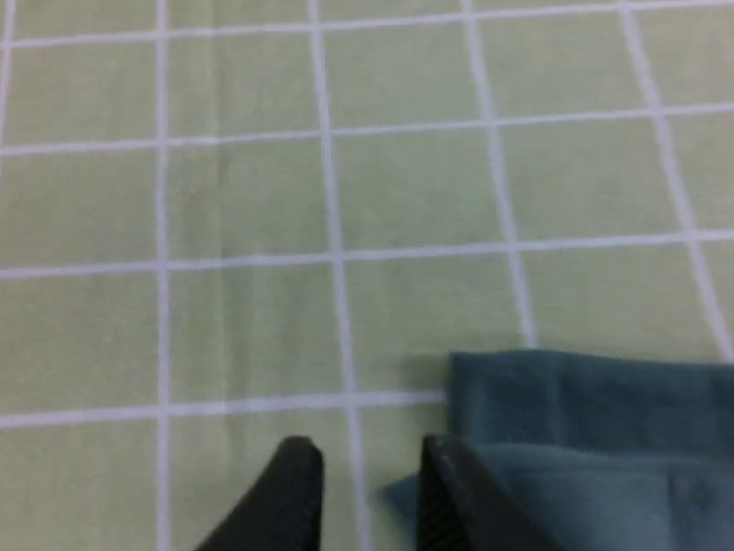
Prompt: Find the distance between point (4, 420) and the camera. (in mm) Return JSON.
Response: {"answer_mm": 204}

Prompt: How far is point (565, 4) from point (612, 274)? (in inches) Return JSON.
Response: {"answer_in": 3.6}

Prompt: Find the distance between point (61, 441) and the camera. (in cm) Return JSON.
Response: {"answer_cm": 20.1}

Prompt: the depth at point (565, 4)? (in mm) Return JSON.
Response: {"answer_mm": 254}

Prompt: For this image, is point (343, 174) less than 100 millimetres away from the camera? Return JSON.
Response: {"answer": false}

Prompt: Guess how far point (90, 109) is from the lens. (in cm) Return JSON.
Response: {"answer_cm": 24.4}

